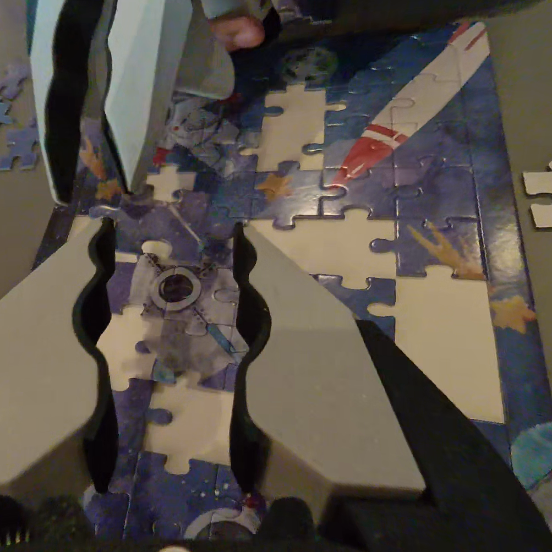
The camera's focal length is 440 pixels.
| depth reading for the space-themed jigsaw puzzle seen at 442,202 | 21 cm |
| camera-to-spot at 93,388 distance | 7 cm |
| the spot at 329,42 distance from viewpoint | 26 cm |
